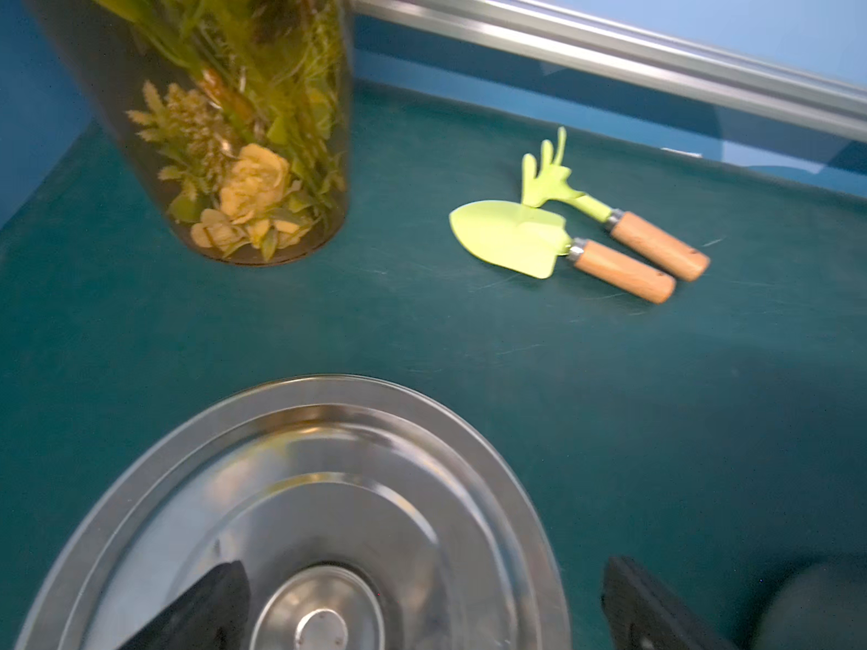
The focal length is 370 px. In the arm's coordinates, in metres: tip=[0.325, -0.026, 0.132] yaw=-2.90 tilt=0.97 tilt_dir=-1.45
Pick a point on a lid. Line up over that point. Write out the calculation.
Lid: pixel (328, 480)
Where the gripper would land: (393, 551)
Offset right in the image: about -0.036 m
Offset up in the image: about 0.033 m
Image right, in the arm's axes = (cos(yaw), sin(yaw)) = (cos(-2.90), sin(-2.90)) = (-0.971, -0.239)
Image up, in the arm's axes = (-sin(yaw), cos(yaw)) = (0.239, -0.971)
Move = offset right * image right + offset up * image up = -0.036 * (-0.971, -0.239) + 0.033 * (0.239, -0.971) = (0.043, -0.023) m
Target = tip + move = (0.325, -0.026) + (0.043, -0.023) = (0.368, -0.049) m
Distance to move = sqrt(0.043^2 + (-0.023)^2) = 0.049 m
Already lined up (within 0.02 m)? 0.049 >= 0.02, so no
